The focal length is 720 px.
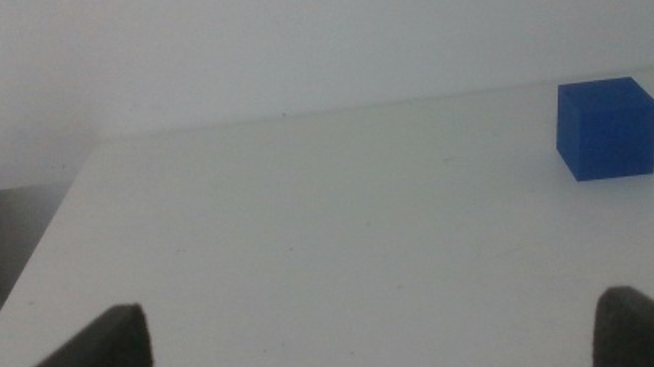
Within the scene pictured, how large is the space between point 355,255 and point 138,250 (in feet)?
0.50

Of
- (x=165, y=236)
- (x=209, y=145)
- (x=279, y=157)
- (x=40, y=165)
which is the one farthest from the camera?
(x=40, y=165)

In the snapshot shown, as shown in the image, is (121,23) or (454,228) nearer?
(454,228)

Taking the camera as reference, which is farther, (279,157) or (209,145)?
(209,145)

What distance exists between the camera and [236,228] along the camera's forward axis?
50.7cm

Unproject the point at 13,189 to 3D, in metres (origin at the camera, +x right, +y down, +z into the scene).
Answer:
(-0.295, 0.006, 0.704)

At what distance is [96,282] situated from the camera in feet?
1.56

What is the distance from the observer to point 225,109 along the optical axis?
663 millimetres

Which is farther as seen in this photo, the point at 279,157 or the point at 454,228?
the point at 279,157

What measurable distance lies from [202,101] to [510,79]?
278 millimetres

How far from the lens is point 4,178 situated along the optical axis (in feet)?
2.29

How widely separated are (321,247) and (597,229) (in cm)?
17.3

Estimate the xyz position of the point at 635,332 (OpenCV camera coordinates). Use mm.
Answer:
(43, 21, 100)

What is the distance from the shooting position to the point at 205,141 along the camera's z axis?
2.123ft

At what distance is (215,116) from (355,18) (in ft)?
0.51

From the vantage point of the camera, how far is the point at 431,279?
423 mm

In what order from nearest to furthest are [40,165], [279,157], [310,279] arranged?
[310,279] → [279,157] → [40,165]

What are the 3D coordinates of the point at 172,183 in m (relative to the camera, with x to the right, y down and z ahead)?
(-0.123, 0.000, 0.586)

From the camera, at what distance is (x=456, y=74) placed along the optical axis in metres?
0.64

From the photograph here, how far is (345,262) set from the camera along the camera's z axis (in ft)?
1.48

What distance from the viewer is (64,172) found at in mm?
694

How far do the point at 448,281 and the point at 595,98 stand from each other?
170 millimetres

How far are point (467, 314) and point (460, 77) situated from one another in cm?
30.7
